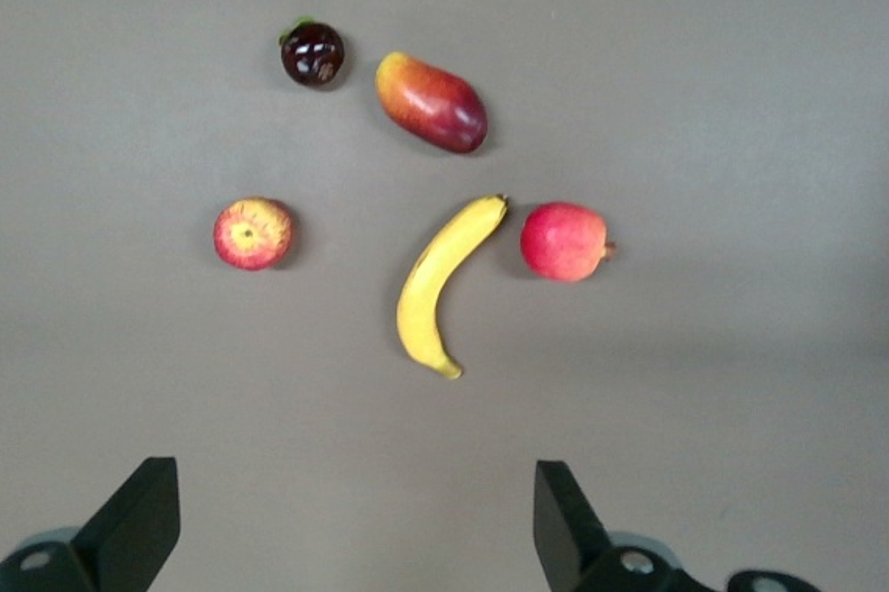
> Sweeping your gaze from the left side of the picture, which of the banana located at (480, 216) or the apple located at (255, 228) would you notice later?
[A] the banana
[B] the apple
[A] the banana
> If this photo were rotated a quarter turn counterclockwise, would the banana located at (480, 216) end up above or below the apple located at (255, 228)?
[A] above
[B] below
[A] above
